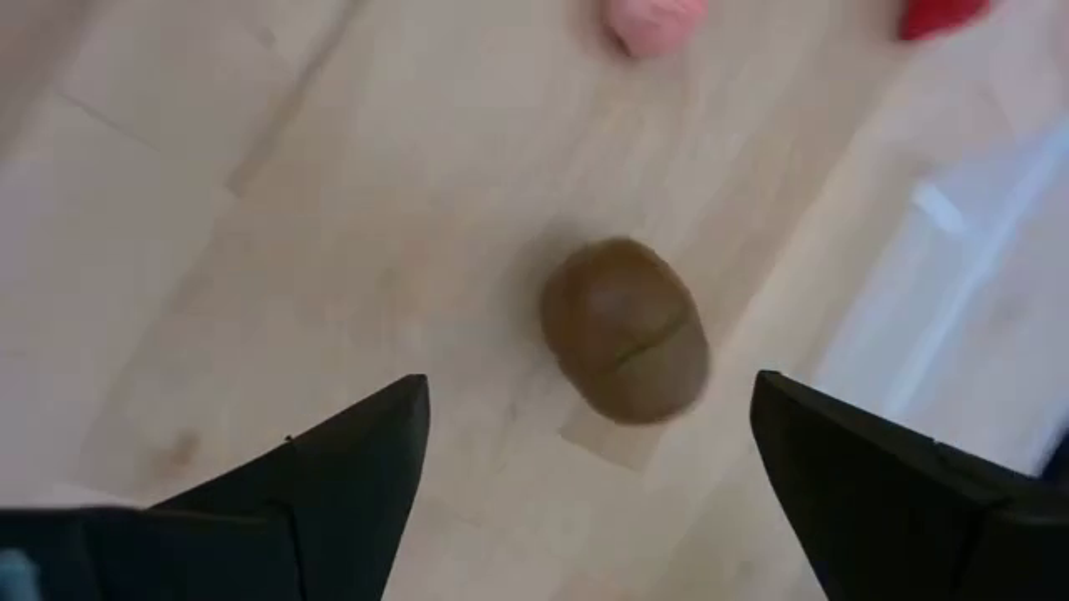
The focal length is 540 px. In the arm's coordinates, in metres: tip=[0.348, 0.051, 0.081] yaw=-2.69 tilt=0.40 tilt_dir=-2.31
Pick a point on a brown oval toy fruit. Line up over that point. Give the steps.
Brown oval toy fruit: pixel (622, 324)
Spot straight below the gripper: (472, 306)
Error right in the image ≈ 0.036 m
Error up in the image ≈ 0.000 m
Image right, in the arm's axes = (cos(yaw), sin(yaw)) = (cos(-2.69), sin(-2.69)) = (-0.900, -0.436)
Image up, in the arm's axes = (-sin(yaw), cos(yaw)) = (0.436, -0.900)
Move = error right × image right + error up × image up = 0.036 × (-0.900, -0.436) + 0.000 × (0.436, -0.900) = (-0.032, -0.016) m
New position = tip + move = (0.348, 0.051) + (-0.032, -0.016) = (0.316, 0.035) m
Length of the move = √((-0.032)² + (-0.016)²) = 0.036 m
Already lined up (within 0.02 m)? 0.036 ≥ 0.02, so no
